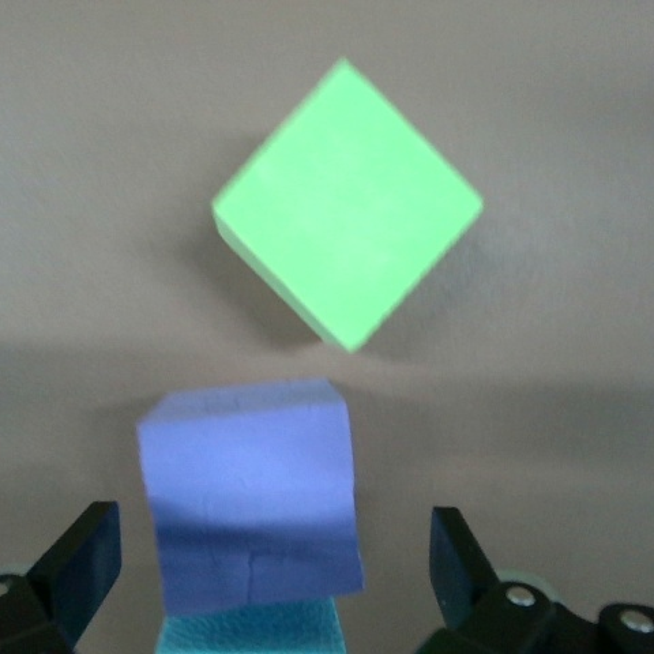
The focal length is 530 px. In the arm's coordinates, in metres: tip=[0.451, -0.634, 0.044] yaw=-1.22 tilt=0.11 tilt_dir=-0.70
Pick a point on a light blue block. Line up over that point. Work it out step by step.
Light blue block: at (252, 635)
Where the gripper would land: (276, 532)
Gap right in the picture ~ -0.007 m
Gap up in the picture ~ -0.018 m
Picture right, in the arm's axes = (cos(yaw), sin(yaw)) = (cos(-1.22), sin(-1.22)) = (0.344, -0.939)
Picture up, in the arm's axes = (-sin(yaw), cos(yaw)) = (0.939, 0.344)
Move = gap right * picture right + gap up * picture up = -0.007 * (0.344, -0.939) + (-0.018) * (0.939, 0.344) = (-0.019, 0.000) m
Target = tip + move = (0.451, -0.634) + (-0.019, 0.000) = (0.432, -0.634) m
Length of the move = sqrt((-0.019)**2 + 0.000**2) = 0.019 m
Lined up already (within 0.02 m)? 0.019 < 0.02, so yes
